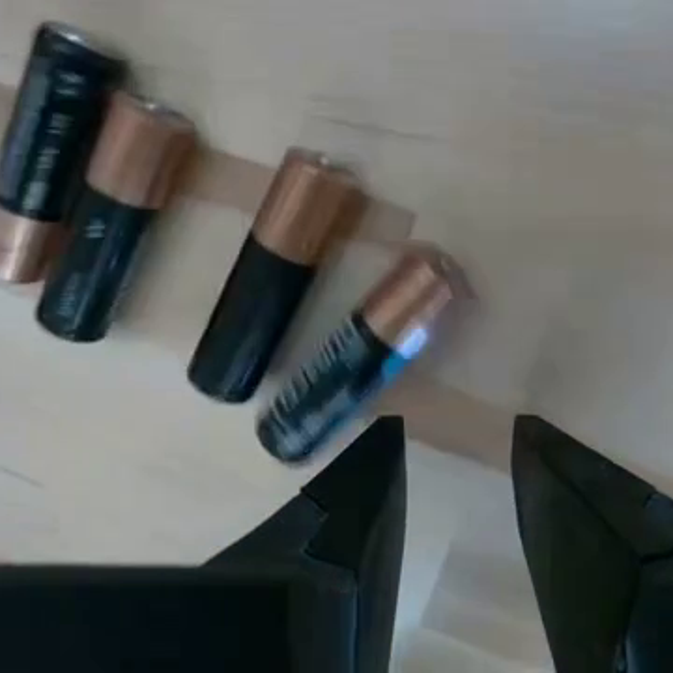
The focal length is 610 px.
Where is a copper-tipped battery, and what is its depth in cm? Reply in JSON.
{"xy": [311, 197], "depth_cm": 10.3}
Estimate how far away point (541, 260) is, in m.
0.106
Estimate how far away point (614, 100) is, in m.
0.096
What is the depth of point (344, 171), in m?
0.108
